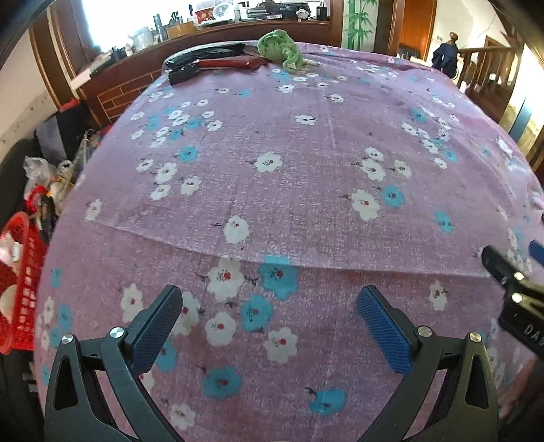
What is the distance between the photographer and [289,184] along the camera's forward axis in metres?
0.158

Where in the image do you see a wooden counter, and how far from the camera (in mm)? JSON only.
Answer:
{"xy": [142, 67], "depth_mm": 538}

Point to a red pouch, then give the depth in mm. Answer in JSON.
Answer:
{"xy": [231, 63], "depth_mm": 309}

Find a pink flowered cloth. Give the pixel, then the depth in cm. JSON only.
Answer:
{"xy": [305, 163], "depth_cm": 16.9}

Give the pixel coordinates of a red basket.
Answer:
(20, 292)

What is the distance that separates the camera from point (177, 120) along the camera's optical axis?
0.226 metres

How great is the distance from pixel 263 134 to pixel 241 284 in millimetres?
145

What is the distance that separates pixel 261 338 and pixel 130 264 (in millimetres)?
107

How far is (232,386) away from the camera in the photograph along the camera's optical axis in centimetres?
8.9

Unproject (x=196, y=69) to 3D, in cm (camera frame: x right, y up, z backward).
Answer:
(-15.4, 32.2, -32.1)

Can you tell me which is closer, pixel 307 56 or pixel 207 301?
pixel 207 301

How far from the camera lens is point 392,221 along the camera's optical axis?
5.36 inches

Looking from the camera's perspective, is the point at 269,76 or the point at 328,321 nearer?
the point at 328,321

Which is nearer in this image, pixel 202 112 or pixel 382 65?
pixel 202 112

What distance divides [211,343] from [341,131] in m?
0.217

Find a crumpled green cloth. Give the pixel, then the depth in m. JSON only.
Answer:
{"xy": [281, 49], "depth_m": 0.304}

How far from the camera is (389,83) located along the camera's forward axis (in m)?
0.289

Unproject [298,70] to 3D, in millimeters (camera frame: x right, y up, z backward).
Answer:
(51, 283, -300)

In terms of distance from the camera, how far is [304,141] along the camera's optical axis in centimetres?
18.5

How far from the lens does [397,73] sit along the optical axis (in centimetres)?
34.2

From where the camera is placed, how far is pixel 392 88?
0.899 ft

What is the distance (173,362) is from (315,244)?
0.117 m
